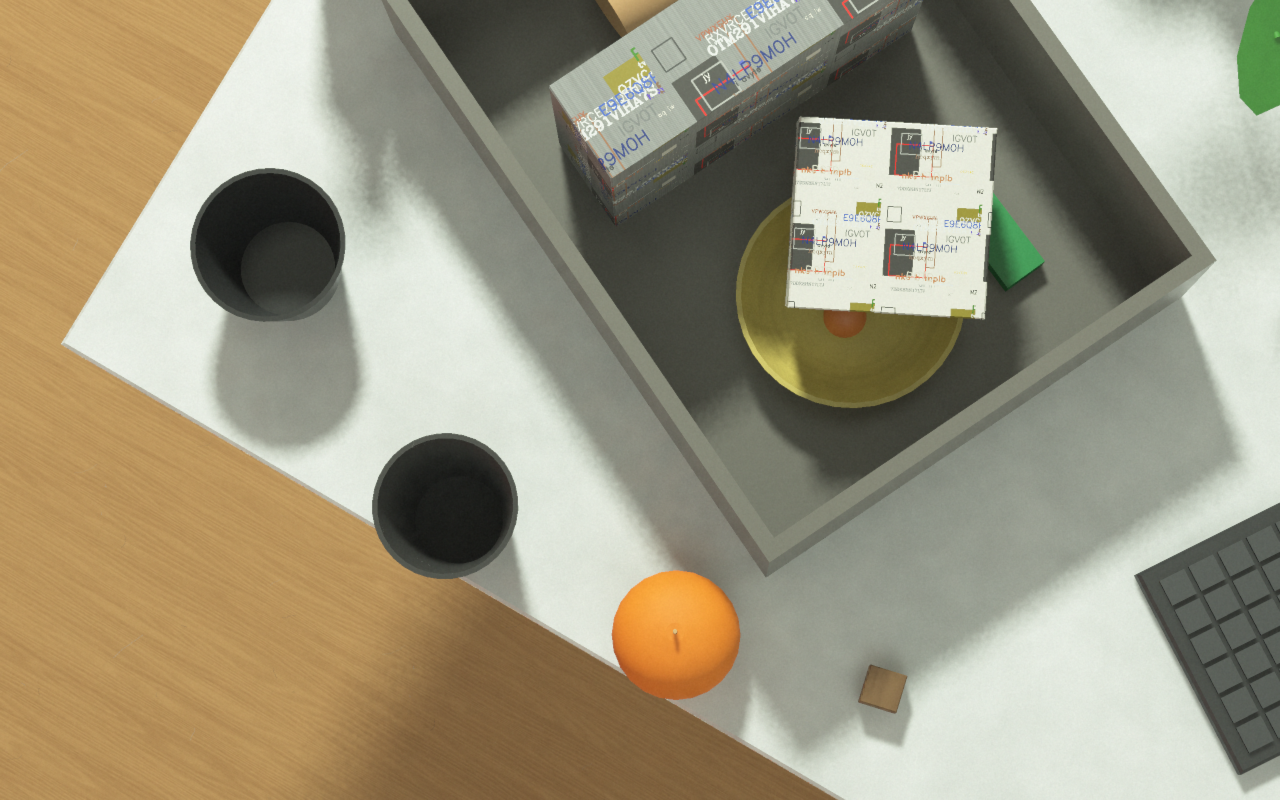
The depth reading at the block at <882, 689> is 5.4 ft.
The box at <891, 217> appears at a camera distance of 5.2 ft.
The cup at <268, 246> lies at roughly 5.6 ft from the camera.
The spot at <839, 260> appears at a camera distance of 5.2 ft.
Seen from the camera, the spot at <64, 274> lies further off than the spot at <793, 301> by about 2.6 ft.
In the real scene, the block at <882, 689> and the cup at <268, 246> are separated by 1.5 ft, point to point.
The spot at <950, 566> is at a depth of 5.5 ft.
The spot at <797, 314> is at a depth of 5.6 ft.
